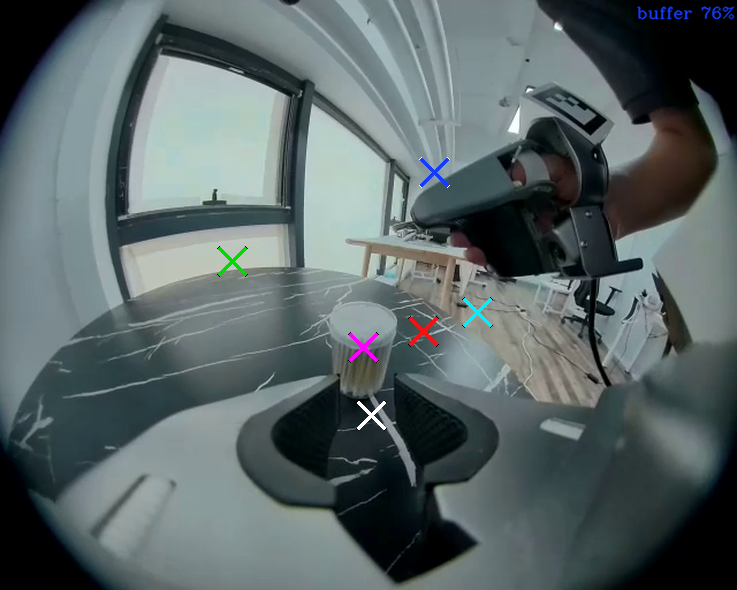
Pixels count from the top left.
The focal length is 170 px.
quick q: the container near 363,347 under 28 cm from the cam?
Yes.

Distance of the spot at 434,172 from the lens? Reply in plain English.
Depth: 294.5 cm.

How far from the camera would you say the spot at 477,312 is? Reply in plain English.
That's 185.8 cm.

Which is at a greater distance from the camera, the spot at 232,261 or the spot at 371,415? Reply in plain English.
The farther one is the spot at 232,261.

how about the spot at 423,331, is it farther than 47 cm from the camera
No.

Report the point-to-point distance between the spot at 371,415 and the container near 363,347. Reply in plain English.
The distance is about 6.8 cm.

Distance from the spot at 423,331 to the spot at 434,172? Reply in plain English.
Approximately 384.3 cm.

